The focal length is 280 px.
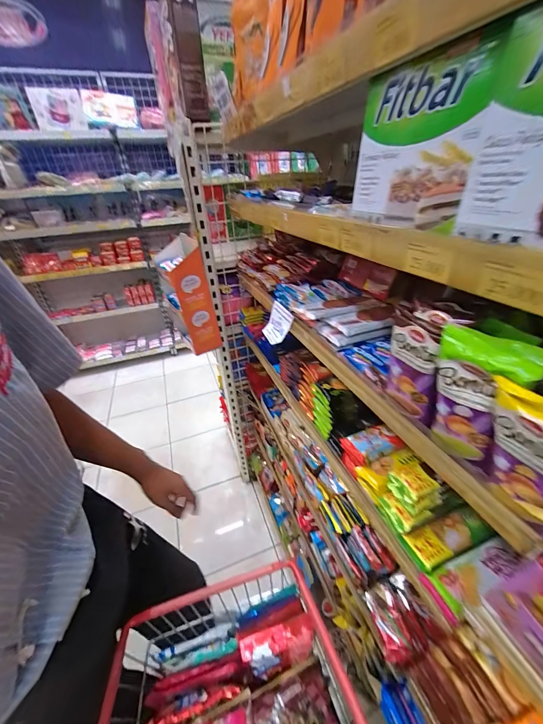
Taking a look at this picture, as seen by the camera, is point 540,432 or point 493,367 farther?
point 493,367

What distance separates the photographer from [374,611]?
53.0cm

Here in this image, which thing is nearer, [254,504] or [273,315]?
[273,315]

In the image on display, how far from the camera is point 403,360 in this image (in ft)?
0.980

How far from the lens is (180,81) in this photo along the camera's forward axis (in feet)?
2.480

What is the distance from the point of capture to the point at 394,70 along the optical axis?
259 millimetres

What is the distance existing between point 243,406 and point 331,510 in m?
0.704

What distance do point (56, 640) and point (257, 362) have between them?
3.145ft

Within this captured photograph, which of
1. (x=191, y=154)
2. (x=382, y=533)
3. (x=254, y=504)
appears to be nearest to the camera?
(x=382, y=533)

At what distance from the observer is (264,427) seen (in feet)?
3.746

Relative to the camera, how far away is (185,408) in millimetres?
2191

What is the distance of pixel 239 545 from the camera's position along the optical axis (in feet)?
4.357

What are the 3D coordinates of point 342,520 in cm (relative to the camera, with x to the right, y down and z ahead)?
(16.3, 36.1, 63.5)

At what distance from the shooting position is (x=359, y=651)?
2.185 ft

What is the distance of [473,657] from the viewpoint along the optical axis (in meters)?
0.307

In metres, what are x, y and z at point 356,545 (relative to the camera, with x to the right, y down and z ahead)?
(0.180, 0.390, 0.592)

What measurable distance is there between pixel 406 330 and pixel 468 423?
0.103 meters

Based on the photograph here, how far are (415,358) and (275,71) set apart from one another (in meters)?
0.576

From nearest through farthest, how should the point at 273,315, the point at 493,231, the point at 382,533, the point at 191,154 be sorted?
the point at 493,231, the point at 382,533, the point at 273,315, the point at 191,154

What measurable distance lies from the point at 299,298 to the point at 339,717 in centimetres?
75.4

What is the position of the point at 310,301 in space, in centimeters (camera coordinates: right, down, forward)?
(8.3, -12.7, 58.5)

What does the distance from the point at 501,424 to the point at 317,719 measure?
0.621m

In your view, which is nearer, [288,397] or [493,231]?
[493,231]
